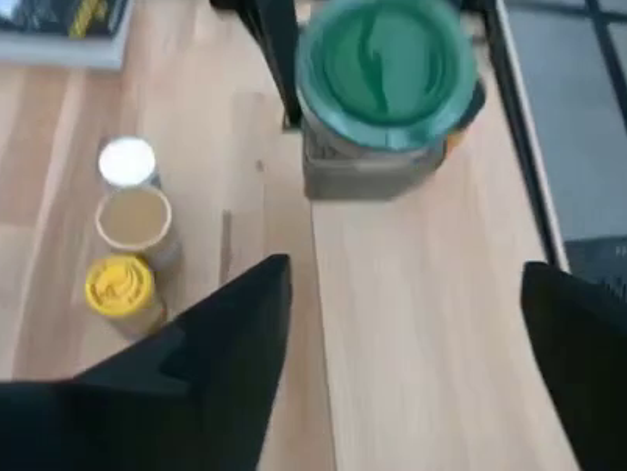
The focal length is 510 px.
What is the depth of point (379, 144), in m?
0.12
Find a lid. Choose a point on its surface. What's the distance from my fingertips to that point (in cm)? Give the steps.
Where the fingertips would meet: at (412, 282), depth ≈ 10.9 cm
Lid: at (386, 58), depth ≈ 12.5 cm
Forward = object depth - fingertip depth = 12.5 - 10.9 = 1.6 cm
Right of the fingertips ≈ -0.5 cm
Down from the fingertips ≈ -5.3 cm
Total distance = sqrt(forward^2 + right^2 + down^2) = sqrt(1.6^2 + (-0.5)^2 + (-5.3)^2) = 5.6 cm
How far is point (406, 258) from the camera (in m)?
0.41
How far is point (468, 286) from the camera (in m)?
0.41
